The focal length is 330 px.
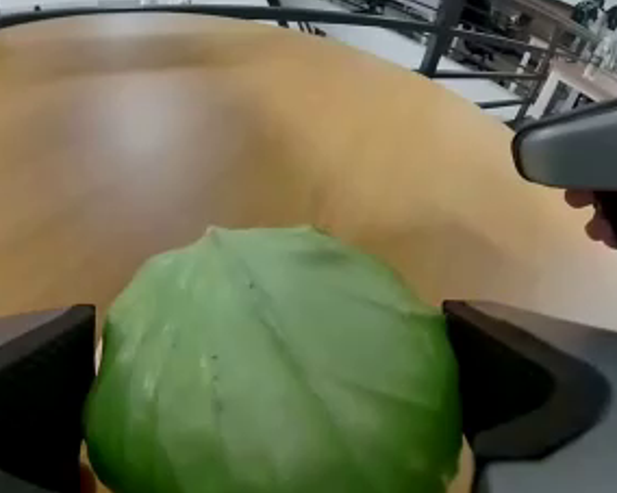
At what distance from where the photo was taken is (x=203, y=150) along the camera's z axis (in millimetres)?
259

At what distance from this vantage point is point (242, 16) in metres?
0.580

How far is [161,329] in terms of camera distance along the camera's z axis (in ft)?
0.280

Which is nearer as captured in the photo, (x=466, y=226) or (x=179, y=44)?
(x=466, y=226)

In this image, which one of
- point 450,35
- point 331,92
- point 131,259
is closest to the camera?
point 131,259

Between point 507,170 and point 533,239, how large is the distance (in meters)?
0.113

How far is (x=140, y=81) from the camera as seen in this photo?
304mm

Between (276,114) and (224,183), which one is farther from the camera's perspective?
(276,114)

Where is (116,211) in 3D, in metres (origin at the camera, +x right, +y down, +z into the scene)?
(-0.129, -0.018, 0.200)

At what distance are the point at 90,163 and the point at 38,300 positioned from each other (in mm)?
118

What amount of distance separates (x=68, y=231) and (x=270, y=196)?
0.144 metres

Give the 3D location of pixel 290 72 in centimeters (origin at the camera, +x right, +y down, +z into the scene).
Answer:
(-2.2, -23.4, 40.0)

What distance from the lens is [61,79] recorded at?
0.895 feet

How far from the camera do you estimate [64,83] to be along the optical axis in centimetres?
26.9

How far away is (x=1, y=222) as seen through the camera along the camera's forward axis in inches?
6.53

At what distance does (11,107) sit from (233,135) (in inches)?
9.18

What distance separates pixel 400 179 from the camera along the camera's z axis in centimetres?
29.9
